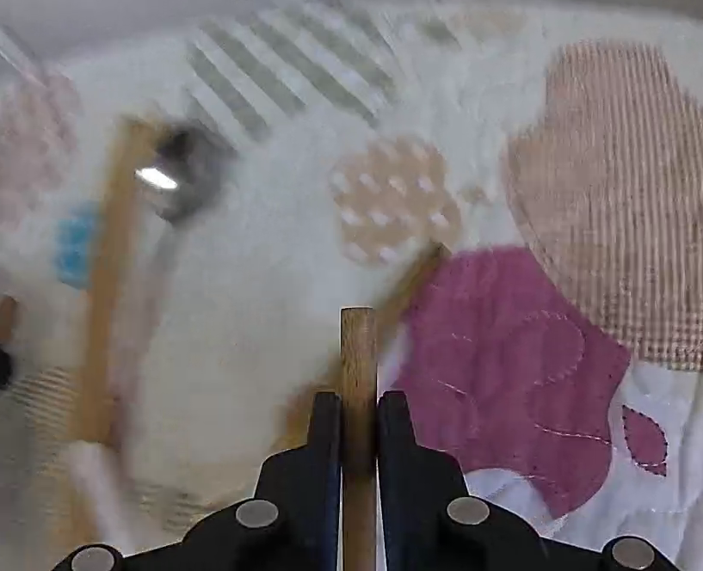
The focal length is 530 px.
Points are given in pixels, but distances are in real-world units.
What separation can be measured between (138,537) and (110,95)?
22.0 cm

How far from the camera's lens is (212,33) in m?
0.25

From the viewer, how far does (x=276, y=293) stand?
184mm

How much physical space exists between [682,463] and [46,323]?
25.1 centimetres

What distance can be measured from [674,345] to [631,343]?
1.5 centimetres

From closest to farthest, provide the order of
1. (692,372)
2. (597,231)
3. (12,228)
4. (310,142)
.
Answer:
(692,372)
(597,231)
(310,142)
(12,228)

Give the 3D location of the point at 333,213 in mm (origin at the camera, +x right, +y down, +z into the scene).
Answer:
(-6, -26, 190)

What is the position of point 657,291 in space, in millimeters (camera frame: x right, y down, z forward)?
(97, 2, 148)

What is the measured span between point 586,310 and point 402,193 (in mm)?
75

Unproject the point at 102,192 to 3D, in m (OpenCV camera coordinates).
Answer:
(-0.117, -0.044, 0.228)

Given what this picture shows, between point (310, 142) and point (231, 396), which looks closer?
point (231, 396)

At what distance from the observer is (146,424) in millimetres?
180

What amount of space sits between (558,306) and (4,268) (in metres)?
0.26

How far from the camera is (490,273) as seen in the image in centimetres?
16.6

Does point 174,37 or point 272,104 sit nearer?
point 272,104

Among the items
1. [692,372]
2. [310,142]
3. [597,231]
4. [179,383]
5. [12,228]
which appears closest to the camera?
[692,372]

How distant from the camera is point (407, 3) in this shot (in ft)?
0.71

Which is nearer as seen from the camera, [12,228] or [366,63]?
[366,63]

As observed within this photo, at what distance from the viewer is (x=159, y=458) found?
0.17 meters

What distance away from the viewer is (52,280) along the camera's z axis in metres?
0.22

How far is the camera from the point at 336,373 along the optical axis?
0.17 metres

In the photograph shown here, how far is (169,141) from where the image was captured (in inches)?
7.85

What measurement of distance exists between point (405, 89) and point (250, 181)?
7.2cm
